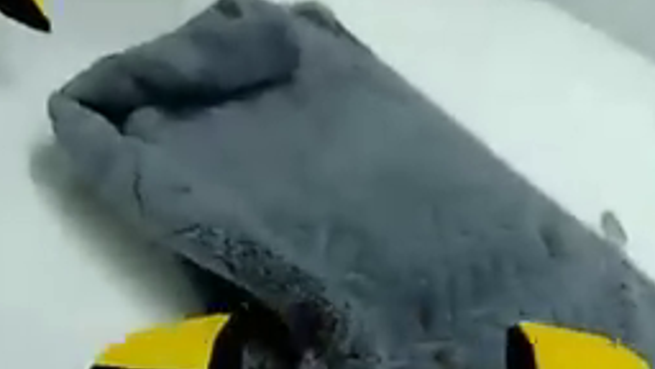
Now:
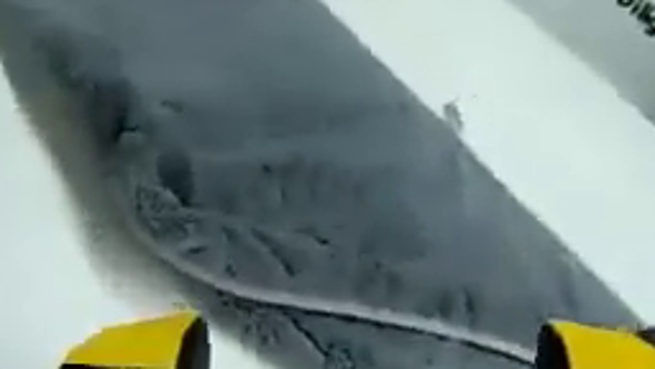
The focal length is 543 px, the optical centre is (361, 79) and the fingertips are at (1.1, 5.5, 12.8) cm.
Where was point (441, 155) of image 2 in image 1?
[610, 288]
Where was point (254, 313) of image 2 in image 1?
out of view
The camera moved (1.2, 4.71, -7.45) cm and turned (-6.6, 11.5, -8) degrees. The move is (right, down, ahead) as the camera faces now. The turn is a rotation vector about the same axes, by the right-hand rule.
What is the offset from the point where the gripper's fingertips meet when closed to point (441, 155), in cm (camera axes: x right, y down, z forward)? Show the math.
In image 1: (610, 288)
Lens distortion: too large to triangulate
Estimated depth: about 37.5 cm
Right of the camera = (x - centre x) * depth / focal length = (441 - 361) * 37.5 / 543 = 5.5 cm
Down from the camera = (y - centre y) * depth / focal length = (155 - 79) * 37.5 / 543 = 5.2 cm
Offset = (right, down, depth) - fingertips = (5.5, 5.2, 37.5) - (1.1, 5.5, 12.8) = (4.4, -0.3, 24.7) cm
Is that point where the fingertips would close? no
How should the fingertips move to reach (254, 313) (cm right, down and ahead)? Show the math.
In image 1: out of view, so can't triangulate
Estimated depth: about 18.9 cm
Right of the camera: about -4.0 cm
Down from the camera: about 8.9 cm
Offset = (right, down, depth) - fingertips = (-4.0, 8.9, 18.9) - (1.1, 5.5, 12.8) = (-5.1, 3.4, 6.1) cm
Is that point where the fingertips would close? no
